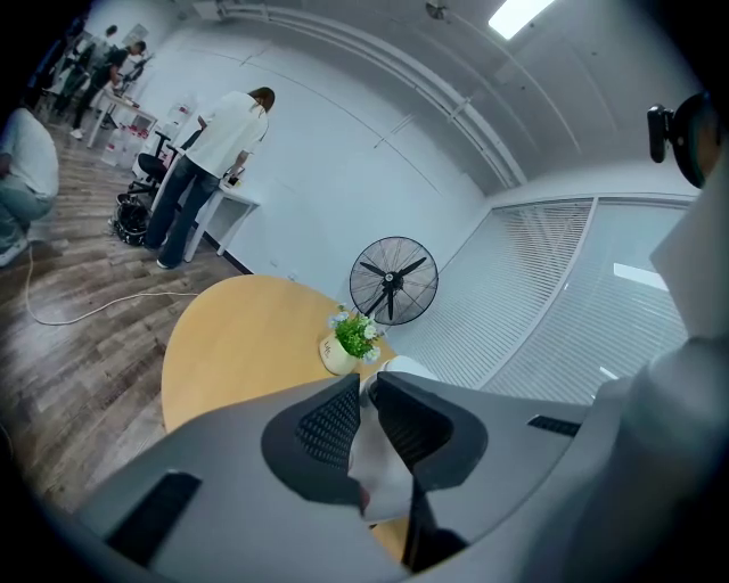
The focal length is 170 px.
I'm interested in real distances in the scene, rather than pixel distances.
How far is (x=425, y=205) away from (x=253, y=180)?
1.84m

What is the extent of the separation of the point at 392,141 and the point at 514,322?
76.85 inches

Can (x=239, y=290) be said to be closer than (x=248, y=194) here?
Yes

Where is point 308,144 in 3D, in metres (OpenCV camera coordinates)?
(-0.589, -1.501, 1.397)

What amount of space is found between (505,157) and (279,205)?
228.0 cm

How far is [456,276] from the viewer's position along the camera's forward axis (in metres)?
1.36

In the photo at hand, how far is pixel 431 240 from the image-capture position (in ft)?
5.76

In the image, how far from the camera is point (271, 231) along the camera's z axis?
1.59 m

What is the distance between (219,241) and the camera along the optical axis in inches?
60.29

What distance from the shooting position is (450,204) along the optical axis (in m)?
1.68

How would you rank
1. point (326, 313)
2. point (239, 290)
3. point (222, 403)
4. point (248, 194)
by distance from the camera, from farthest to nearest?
point (248, 194), point (326, 313), point (239, 290), point (222, 403)

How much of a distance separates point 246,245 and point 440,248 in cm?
210.7

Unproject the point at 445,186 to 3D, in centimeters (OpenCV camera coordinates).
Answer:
(88.6, -115.2, 162.8)

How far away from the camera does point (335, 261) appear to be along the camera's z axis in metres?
1.73

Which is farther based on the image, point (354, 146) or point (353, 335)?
point (354, 146)

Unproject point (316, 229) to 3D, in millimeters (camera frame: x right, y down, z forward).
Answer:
(-497, -612, 1635)

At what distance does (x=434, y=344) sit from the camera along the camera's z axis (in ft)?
3.56

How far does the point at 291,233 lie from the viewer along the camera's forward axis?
162.1 cm

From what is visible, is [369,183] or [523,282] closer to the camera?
[523,282]

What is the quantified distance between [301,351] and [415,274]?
1.13 metres

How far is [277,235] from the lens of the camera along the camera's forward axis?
161.0cm

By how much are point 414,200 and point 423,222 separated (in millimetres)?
248

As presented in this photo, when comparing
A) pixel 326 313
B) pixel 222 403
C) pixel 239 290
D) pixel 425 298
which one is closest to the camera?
pixel 222 403
